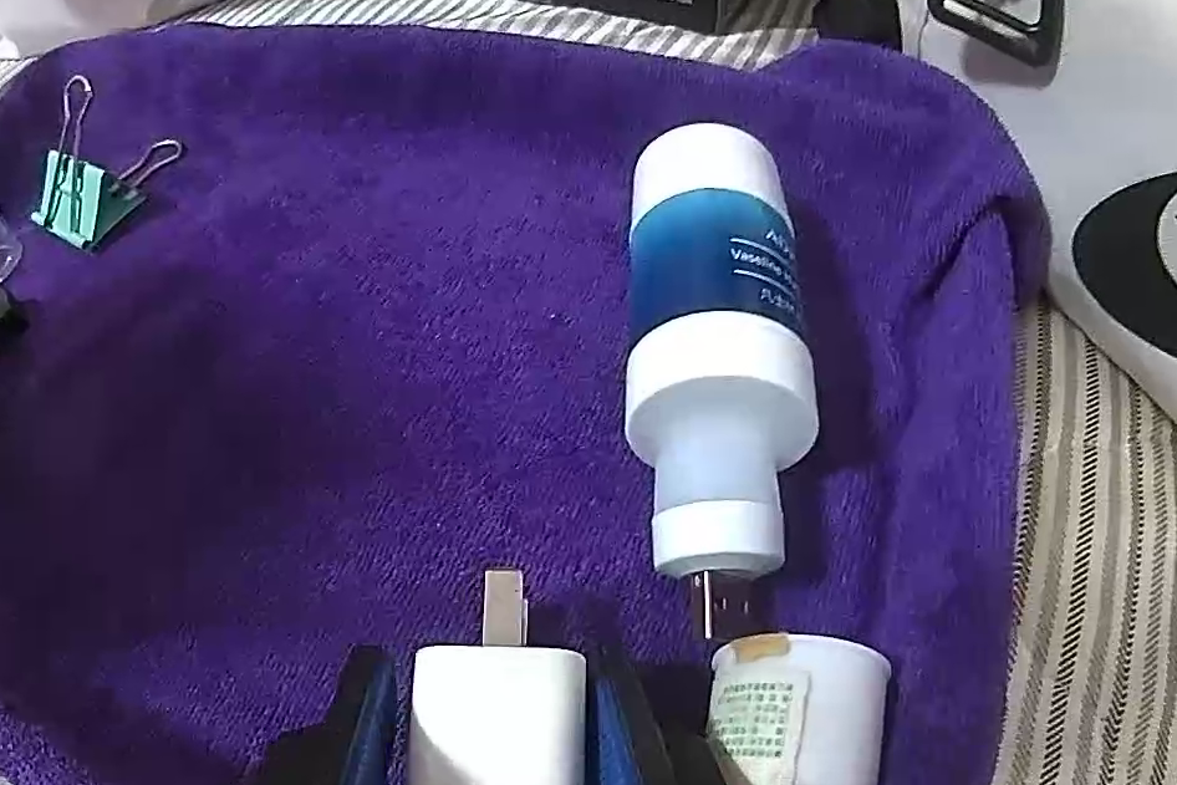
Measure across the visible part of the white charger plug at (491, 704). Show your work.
True size ≈ 2.5 cm
Edge pixels: (411, 702), (586, 708)
Size in pixels = √((586 - 411)² + (708 - 702)²) = 175 px
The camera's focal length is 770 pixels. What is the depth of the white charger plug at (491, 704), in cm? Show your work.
Depth = focal length · true size / size in pixels = 770 · 2.5 / 175 = 11.0 cm
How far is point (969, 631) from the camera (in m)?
0.097
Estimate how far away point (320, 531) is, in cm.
15.2
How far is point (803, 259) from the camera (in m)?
0.168
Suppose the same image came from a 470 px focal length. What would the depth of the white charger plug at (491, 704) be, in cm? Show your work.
Depth = focal length · true size / size in pixels = 470 · 2.5 / 175 = 6.7 cm
